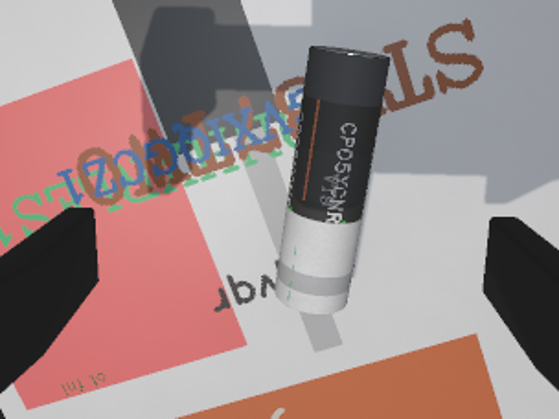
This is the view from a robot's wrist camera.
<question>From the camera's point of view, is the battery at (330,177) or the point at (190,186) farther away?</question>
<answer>the point at (190,186)</answer>
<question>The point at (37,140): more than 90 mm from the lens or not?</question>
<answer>yep</answer>
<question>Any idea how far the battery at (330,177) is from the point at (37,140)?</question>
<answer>87 mm</answer>
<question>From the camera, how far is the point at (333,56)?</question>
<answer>137 mm</answer>
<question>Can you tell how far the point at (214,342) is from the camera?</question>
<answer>187 mm</answer>
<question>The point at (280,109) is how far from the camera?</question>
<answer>162 mm</answer>
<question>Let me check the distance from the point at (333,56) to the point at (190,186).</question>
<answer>60 mm</answer>
